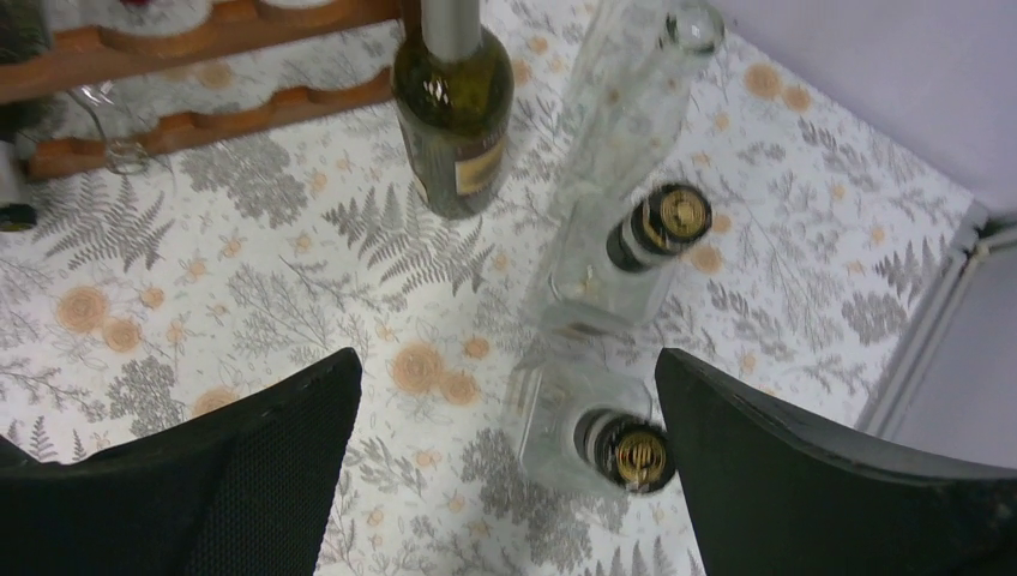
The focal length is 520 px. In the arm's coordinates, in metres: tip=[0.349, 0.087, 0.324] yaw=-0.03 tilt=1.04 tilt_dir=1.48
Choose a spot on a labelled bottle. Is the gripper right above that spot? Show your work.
Labelled bottle: at (588, 441)
Going straight down, the gripper lands at: (482, 372)
Offset right in the picture: about 0.037 m
Offset up in the picture: about -0.032 m
Picture right, in the arm's axes = (cos(yaw), sin(yaw)) = (cos(-0.03), sin(-0.03)) = (1.000, -0.030)
Picture up, in the arm's axes = (-sin(yaw), cos(yaw)) = (0.030, 1.000)
Move = offset right * picture right + offset up * picture up = 0.037 * (1.000, -0.030) + (-0.032) * (0.030, 1.000) = (0.036, -0.033) m
New position = tip + move = (0.349, 0.087) + (0.036, -0.033) = (0.385, 0.054) m
Length of the move = sqrt(0.036^2 + (-0.033)^2) = 0.049 m
Lined up (within 0.02 m)? 0.049 >= 0.02, so no
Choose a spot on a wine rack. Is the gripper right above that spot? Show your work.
Wine rack: at (96, 54)
Going straight down, the gripper lands at: (482, 372)
Offset right in the picture: about -0.251 m
Offset up in the picture: about 0.199 m
Picture right, in the arm's axes = (cos(yaw), sin(yaw)) = (cos(-0.03), sin(-0.03)) = (1.000, -0.030)
Picture up, in the arm's axes = (-sin(yaw), cos(yaw)) = (0.030, 1.000)
Move = offset right * picture right + offset up * picture up = -0.251 * (1.000, -0.030) + 0.199 * (0.030, 1.000) = (-0.245, 0.207) m
New position = tip + move = (0.349, 0.087) + (-0.245, 0.207) = (0.104, 0.294) m
Length of the move = sqrt((-0.245)^2 + 0.207^2) = 0.321 m
Lined up (within 0.02 m)? 0.321 >= 0.02, so no
